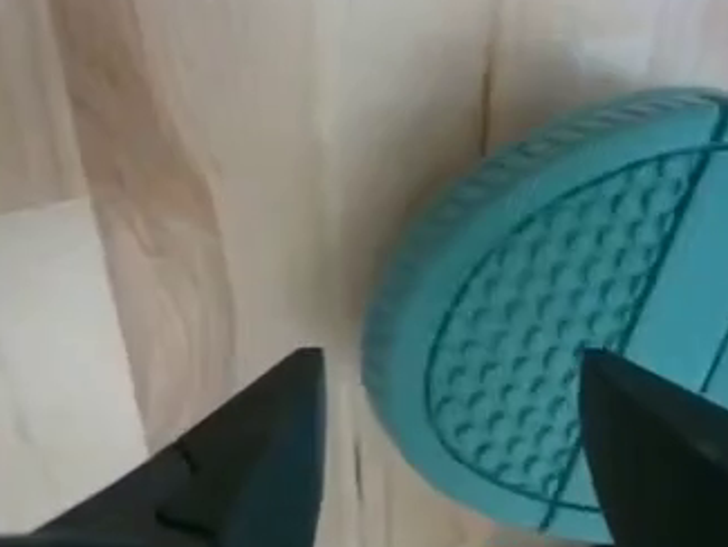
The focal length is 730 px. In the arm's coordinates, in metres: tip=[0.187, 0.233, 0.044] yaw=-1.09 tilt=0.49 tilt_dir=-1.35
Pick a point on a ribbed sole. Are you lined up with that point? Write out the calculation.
Ribbed sole: at (700, 303)
Spot straight below the gripper: (334, 238)
Gap right in the image ≈ 0.070 m
Gap up in the image ≈ -0.015 m
Image right, in the arm's axes = (cos(yaw), sin(yaw)) = (cos(-1.09), sin(-1.09)) = (0.462, -0.887)
Image up, in the arm's axes = (-sin(yaw), cos(yaw)) = (0.887, 0.462)
Move = gap right × image right + gap up × image up = 0.070 × (0.462, -0.887) + (-0.015) × (0.887, 0.462) = (0.019, -0.069) m
Goal = tip + move = (0.187, 0.233) + (0.019, -0.069) = (0.206, 0.164) m
Distance to move = √(0.019² + (-0.069)²) = 0.072 m
Lined up (within 0.02 m)? 0.072 ≥ 0.02, so no
